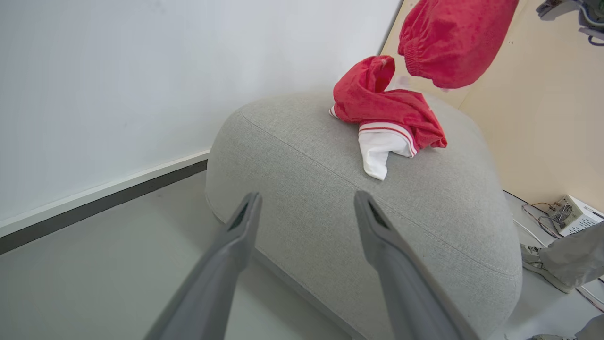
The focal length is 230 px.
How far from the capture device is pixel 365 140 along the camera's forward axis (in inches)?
14.50

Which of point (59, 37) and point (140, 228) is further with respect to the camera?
point (140, 228)

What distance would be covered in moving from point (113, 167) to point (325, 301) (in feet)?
1.728

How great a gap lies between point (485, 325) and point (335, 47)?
1.042 m

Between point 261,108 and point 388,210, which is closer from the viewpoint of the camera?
point 388,210

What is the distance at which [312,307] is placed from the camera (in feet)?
1.636

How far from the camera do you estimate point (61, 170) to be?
1.345 ft

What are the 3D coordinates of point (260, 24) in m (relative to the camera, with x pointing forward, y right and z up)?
(0.613, -0.114, 0.424)

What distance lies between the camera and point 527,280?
772 mm

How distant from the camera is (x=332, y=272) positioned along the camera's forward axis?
1.190 feet

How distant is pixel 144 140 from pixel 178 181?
6.91 inches

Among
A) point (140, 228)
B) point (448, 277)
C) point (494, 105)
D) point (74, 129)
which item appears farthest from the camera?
point (494, 105)

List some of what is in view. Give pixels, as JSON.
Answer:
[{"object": "small white box", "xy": [573, 214]}]

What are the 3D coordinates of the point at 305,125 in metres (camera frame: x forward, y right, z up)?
(0.394, 0.005, 0.094)

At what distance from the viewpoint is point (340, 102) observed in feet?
1.268

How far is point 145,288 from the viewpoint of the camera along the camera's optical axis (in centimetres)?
42.7

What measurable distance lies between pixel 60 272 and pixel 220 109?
505 millimetres

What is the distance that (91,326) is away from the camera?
35.5 centimetres
